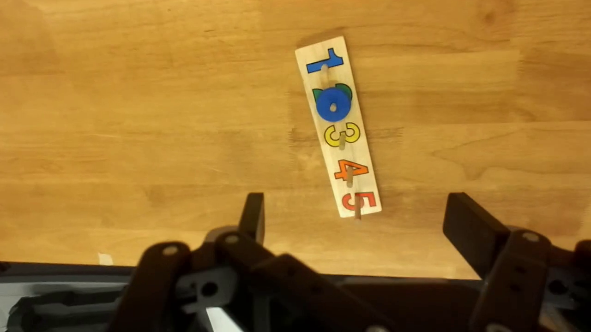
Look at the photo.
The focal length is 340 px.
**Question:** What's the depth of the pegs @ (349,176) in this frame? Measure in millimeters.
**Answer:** I'd estimate 416 mm.

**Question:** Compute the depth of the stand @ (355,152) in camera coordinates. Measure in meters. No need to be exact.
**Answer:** It's 0.41 m away.

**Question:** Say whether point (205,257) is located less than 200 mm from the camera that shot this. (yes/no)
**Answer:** yes

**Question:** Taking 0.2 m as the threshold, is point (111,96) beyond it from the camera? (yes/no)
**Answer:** yes

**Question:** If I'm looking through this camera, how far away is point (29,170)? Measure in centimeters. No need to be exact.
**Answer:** It's roughly 50 cm from the lens.

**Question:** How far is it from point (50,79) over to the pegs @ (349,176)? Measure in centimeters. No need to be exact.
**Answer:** It comes to 40 cm.

